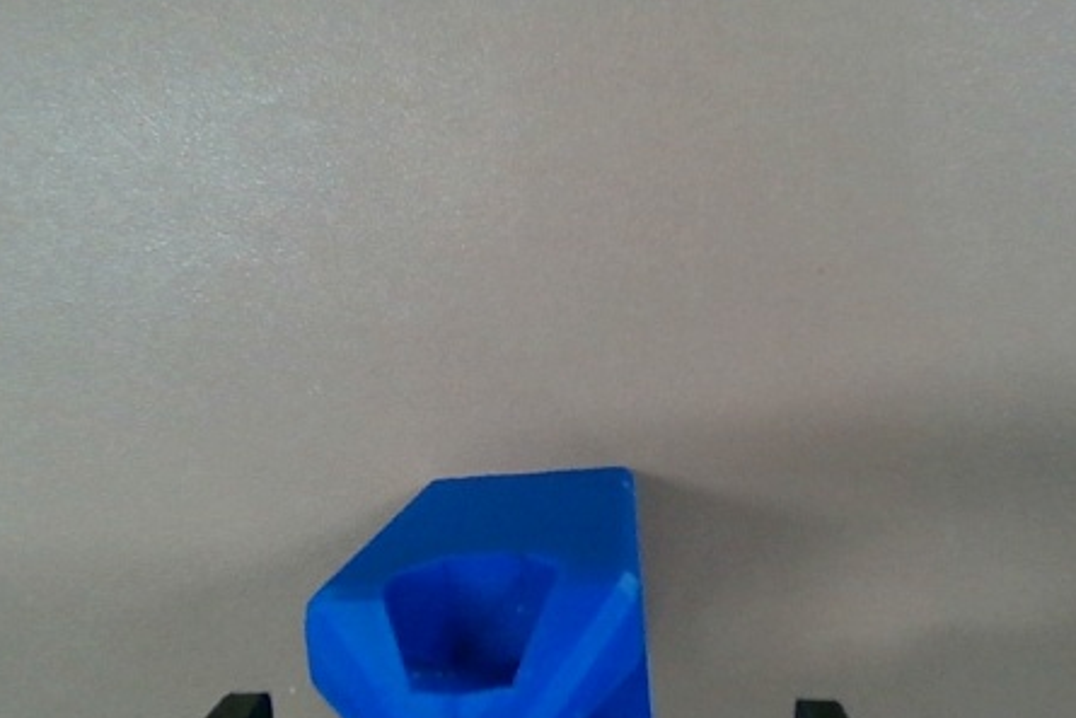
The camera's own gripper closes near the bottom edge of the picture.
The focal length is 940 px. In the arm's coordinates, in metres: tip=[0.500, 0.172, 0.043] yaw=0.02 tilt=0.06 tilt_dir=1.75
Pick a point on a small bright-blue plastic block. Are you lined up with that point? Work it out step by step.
Small bright-blue plastic block: at (494, 690)
Where the gripper would land: (549, 700)
Gap right in the image ≈ -0.004 m
Gap up in the image ≈ 0.016 m
Image right, in the arm's axes = (cos(yaw), sin(yaw)) = (cos(0.02), sin(0.02)) = (1.000, 0.020)
Image up, in the arm's axes = (-sin(yaw), cos(yaw)) = (-0.020, 1.000)
Move = gap right × image right + gap up × image up = -0.004 × (1.000, 0.020) + 0.016 × (-0.020, 1.000) = (-0.004, 0.016) m
Goal = tip + move = (0.500, 0.172) + (-0.004, 0.016) = (0.496, 0.188) m
Distance to move = √((-0.004)² + 0.016²) = 0.016 m
Lined up (within 0.02 m)? 0.016 < 0.02, so yes
